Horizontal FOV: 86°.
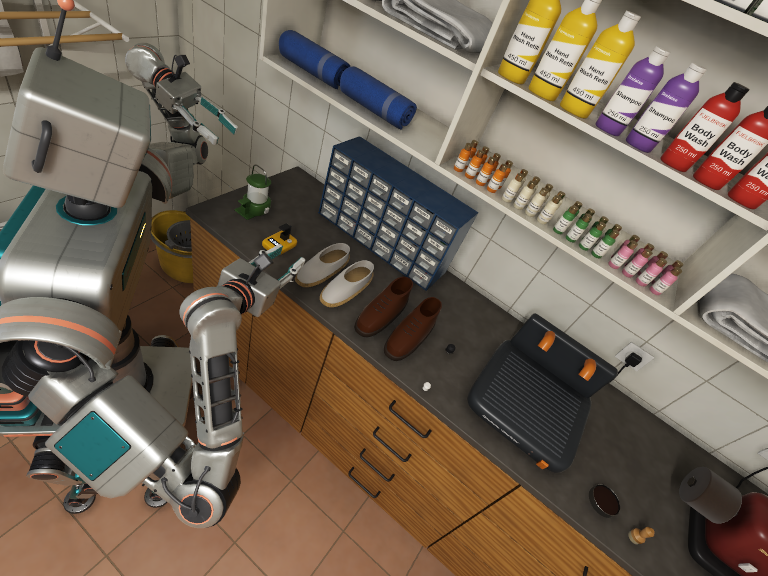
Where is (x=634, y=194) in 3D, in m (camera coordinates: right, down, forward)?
(0.695, -0.260, 1.151)

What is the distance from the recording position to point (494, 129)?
128.4 cm

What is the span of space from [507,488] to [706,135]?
3.285 ft

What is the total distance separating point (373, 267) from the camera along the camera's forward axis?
146.6 cm

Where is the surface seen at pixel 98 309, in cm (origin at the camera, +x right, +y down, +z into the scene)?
(-53.4, 4.0, 77.5)

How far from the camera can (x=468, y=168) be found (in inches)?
44.76

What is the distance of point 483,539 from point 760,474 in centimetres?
91.1

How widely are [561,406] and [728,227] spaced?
0.649 meters

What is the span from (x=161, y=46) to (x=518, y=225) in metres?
1.764

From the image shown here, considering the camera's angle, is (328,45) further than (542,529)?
Yes

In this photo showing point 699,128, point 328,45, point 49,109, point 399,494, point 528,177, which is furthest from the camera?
point 399,494

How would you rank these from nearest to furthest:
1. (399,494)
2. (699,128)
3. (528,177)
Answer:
(699,128), (528,177), (399,494)

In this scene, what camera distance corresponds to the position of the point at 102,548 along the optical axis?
1460 millimetres

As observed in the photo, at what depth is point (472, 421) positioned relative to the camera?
120.8 centimetres

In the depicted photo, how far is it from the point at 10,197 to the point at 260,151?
104.4cm

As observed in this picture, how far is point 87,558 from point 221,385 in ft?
4.230

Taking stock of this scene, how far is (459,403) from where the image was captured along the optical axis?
1237mm

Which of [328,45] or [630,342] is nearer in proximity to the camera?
[630,342]

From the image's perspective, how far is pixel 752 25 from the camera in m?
0.707

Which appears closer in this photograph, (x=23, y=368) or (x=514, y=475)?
(x=23, y=368)

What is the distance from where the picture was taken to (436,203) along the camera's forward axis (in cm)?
139.3

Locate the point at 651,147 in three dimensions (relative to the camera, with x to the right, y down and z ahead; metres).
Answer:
(0.570, -0.299, 0.884)

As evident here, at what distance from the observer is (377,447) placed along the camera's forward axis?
4.983ft
